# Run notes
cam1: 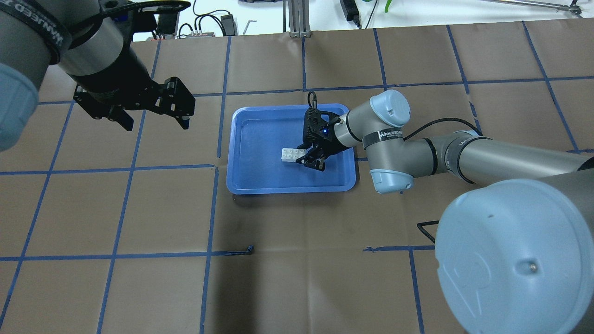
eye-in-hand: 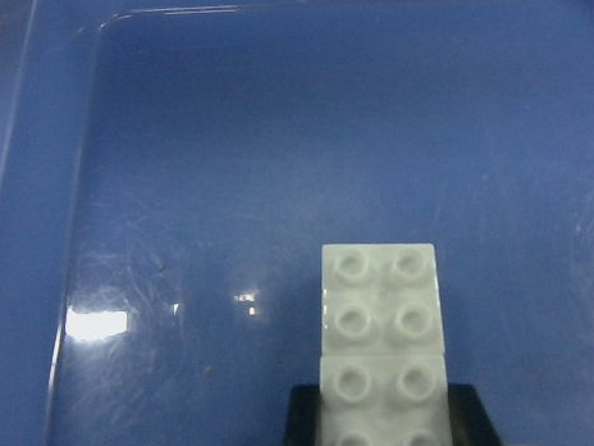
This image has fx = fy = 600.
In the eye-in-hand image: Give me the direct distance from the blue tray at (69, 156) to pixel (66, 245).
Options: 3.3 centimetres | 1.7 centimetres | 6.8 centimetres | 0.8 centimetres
3.3 centimetres
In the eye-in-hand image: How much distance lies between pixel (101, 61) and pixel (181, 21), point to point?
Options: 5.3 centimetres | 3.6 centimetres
3.6 centimetres
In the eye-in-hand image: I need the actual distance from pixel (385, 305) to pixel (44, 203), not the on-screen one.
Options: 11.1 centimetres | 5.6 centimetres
11.1 centimetres
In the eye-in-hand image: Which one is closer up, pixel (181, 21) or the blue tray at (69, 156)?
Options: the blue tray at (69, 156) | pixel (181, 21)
the blue tray at (69, 156)
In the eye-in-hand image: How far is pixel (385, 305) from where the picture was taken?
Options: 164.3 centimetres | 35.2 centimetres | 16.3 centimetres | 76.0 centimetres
16.3 centimetres
